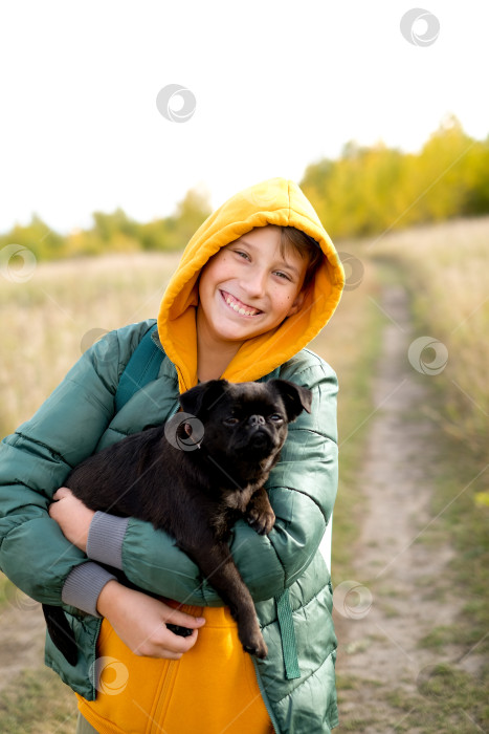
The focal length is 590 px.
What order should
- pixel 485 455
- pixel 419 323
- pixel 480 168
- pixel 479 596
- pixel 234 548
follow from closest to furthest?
pixel 234 548
pixel 479 596
pixel 485 455
pixel 419 323
pixel 480 168

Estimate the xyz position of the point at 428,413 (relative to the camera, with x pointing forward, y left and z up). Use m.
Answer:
(8.46, -2.63, -0.67)

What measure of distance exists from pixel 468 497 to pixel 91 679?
4770 mm

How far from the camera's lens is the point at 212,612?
2.17 m

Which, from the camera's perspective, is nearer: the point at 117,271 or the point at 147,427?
the point at 147,427

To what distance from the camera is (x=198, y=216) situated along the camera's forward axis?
30.9m

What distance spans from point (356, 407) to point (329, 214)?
110 feet

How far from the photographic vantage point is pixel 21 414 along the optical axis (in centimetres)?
600

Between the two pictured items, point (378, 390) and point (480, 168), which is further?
point (480, 168)

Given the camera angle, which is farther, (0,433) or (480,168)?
(480,168)

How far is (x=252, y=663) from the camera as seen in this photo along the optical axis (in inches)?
83.7

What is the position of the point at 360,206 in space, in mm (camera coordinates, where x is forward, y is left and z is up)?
(39812, -7809, 10798)

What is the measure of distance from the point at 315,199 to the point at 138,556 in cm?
3836

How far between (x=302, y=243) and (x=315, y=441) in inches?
34.0

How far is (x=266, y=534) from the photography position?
2121mm

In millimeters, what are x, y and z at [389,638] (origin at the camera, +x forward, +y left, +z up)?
(4242, -1034, -1938)

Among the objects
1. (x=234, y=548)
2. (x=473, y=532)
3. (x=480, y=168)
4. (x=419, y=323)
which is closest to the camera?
(x=234, y=548)

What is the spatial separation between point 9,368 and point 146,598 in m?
5.41

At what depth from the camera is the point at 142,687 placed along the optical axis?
2111 mm

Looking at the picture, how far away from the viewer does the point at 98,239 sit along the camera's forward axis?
130ft

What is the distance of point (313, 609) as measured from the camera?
7.44ft

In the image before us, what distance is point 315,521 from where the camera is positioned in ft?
6.99

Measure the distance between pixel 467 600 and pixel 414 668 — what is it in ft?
2.97
